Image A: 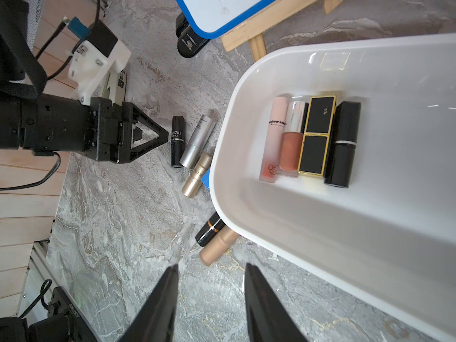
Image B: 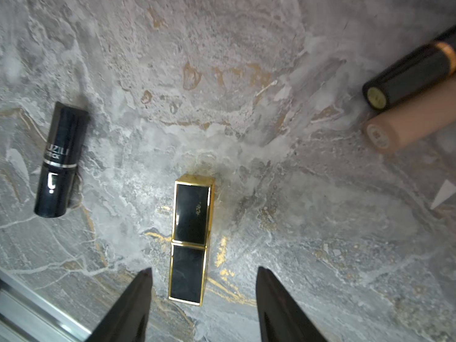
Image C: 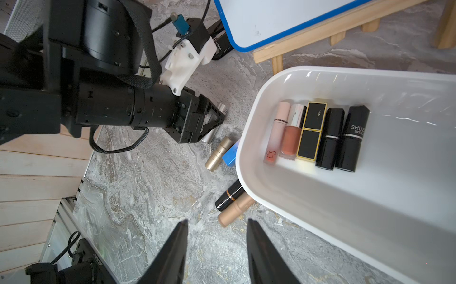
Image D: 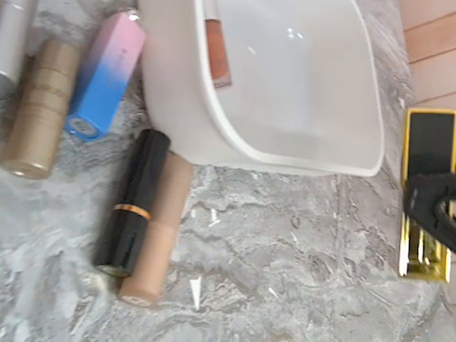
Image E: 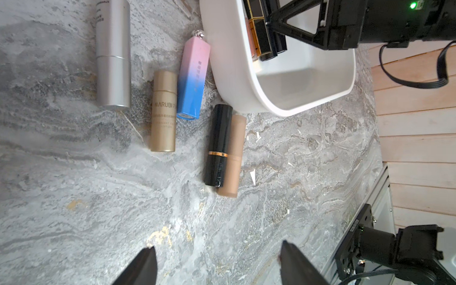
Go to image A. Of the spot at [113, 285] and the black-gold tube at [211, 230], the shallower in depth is the black-gold tube at [211, 230].
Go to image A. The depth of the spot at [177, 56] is 350 mm.
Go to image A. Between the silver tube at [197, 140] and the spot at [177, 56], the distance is 186 mm.
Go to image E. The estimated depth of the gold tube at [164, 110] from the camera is 161 mm.
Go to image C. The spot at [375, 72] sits 160 mm from the camera.
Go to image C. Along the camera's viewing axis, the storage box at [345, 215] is 194 mm out.
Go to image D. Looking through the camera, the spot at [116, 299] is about 261 mm away.
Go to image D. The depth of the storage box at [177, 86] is 265 mm.
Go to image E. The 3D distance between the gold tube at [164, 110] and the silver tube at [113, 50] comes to 51 mm.
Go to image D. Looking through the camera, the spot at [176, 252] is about 299 mm away.
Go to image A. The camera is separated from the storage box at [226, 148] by 203 mm.
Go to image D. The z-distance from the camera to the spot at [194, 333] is 297 mm.
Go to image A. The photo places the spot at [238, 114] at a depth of 206 mm.
